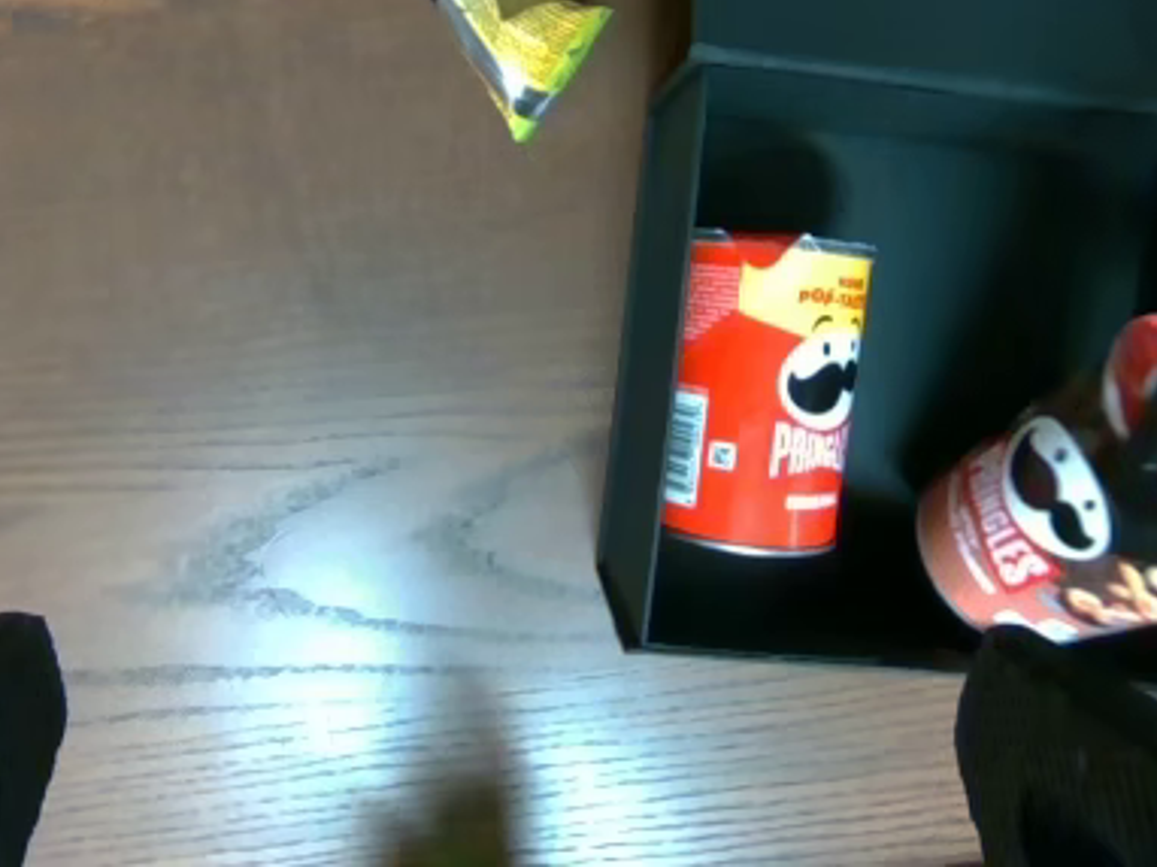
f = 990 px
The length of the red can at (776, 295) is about 10.0 centimeters.
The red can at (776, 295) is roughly 5.7 centimeters across.
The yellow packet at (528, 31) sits 33.2 centimeters from the camera.
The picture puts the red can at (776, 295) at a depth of 30.6 centimeters.
